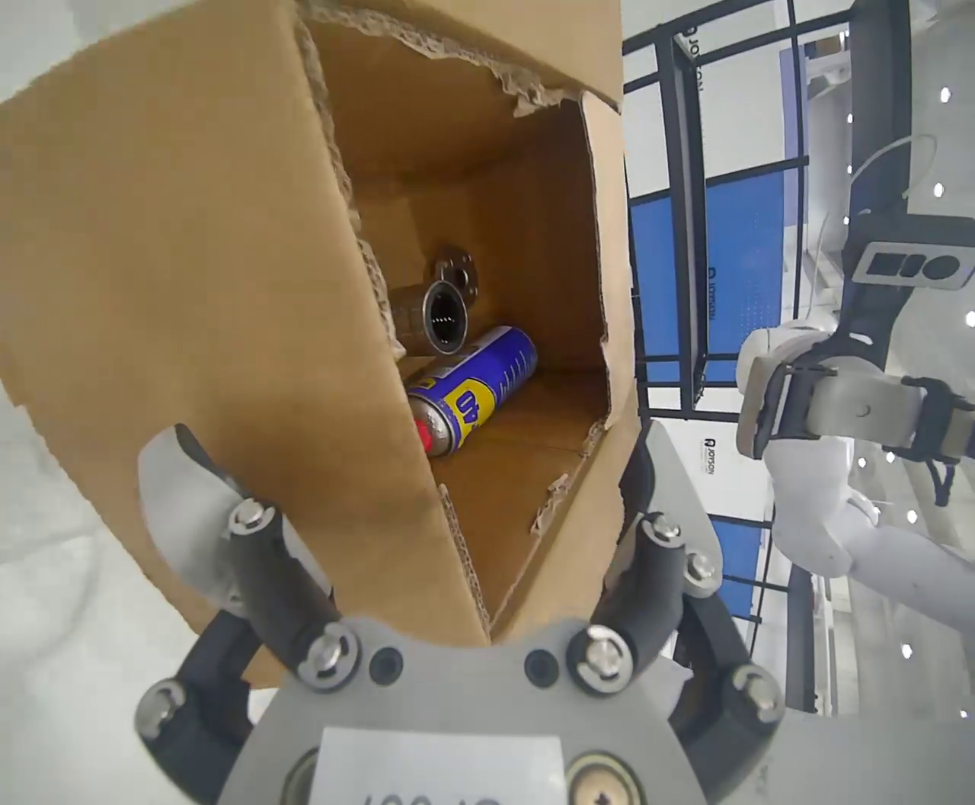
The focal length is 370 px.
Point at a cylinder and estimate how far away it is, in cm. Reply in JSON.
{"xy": [428, 314], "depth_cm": 25.9}
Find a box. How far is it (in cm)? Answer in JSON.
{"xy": [222, 191], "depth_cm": 8.9}
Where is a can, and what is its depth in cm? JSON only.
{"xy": [455, 398], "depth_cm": 28.5}
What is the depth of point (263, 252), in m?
0.094
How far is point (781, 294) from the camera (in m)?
2.316
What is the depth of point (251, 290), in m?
0.098
